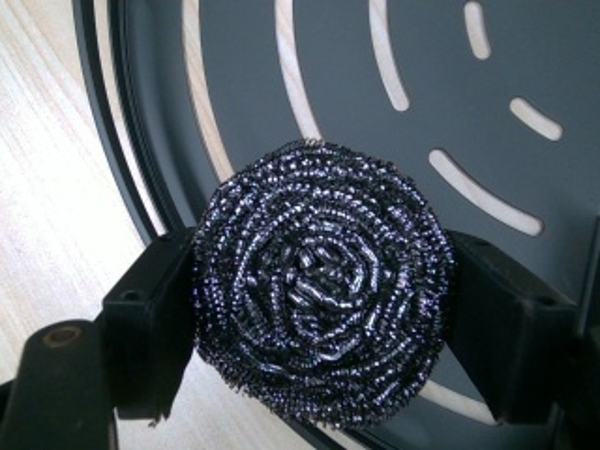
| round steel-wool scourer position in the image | (321, 282) |
